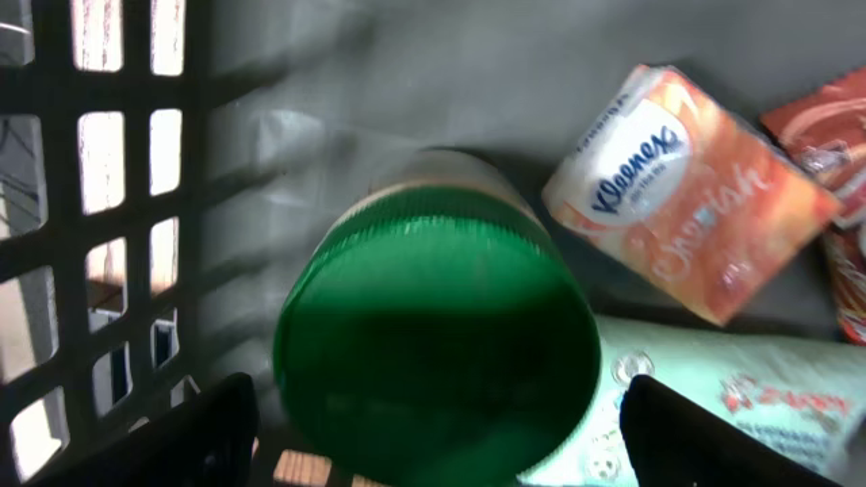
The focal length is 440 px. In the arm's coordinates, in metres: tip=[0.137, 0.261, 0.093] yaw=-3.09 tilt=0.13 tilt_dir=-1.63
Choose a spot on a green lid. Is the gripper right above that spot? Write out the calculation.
Green lid: at (437, 340)
Going straight down, the gripper lands at: (431, 399)
Offset right in the image: about 0.002 m
Offset up in the image: about 0.018 m
Image right, in the arm's axes = (cos(yaw), sin(yaw)) = (cos(-3.09), sin(-3.09)) = (-0.999, -0.052)
Image up, in the arm's axes = (-sin(yaw), cos(yaw)) = (0.052, -0.999)
Move = offset right * image right + offset up * image up = 0.002 * (-0.999, -0.052) + 0.018 * (0.052, -0.999) = (-0.001, -0.018) m
Goal = tip + move = (0.137, 0.261) + (-0.001, -0.018) = (0.136, 0.243) m
Distance to move = sqrt((-0.001)^2 + (-0.018)^2) = 0.018 m
Lined up (within 0.02 m)? 0.018 < 0.02, so yes
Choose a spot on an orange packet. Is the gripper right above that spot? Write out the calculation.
Orange packet: at (674, 190)
Going straight down, the gripper lands at: (431, 399)
Offset right in the image: about 0.072 m
Offset up in the image: about 0.036 m
Image right, in the arm's axes = (cos(yaw), sin(yaw)) = (cos(-3.09), sin(-3.09)) = (-0.999, -0.052)
Image up, in the arm's axes = (-sin(yaw), cos(yaw)) = (0.052, -0.999)
Move = offset right * image right + offset up * image up = 0.072 * (-0.999, -0.052) + 0.036 * (0.052, -0.999) = (-0.070, -0.040) m
Goal = tip + move = (0.137, 0.261) + (-0.070, -0.040) = (0.067, 0.221) m
Distance to move = sqrt((-0.070)^2 + (-0.040)^2) = 0.081 m
Lined up (within 0.02 m)? 0.081 >= 0.02, so no
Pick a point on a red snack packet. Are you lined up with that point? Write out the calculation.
Red snack packet: at (816, 126)
Going straight down, the gripper lands at: (431, 399)
Offset right in the image: about 0.122 m
Offset up in the image: about 0.054 m
Image right, in the arm's axes = (cos(yaw), sin(yaw)) = (cos(-3.09), sin(-3.09)) = (-0.999, -0.052)
Image up, in the arm's axes = (-sin(yaw), cos(yaw)) = (0.052, -0.999)
Move = offset right * image right + offset up * image up = 0.122 * (-0.999, -0.052) + 0.054 * (0.052, -0.999) = (-0.119, -0.060) m
Goal = tip + move = (0.137, 0.261) + (-0.119, -0.060) = (0.018, 0.201) m
Distance to move = sqrt((-0.119)^2 + (-0.060)^2) = 0.133 m
Lined up (within 0.02 m)? 0.133 >= 0.02, so no
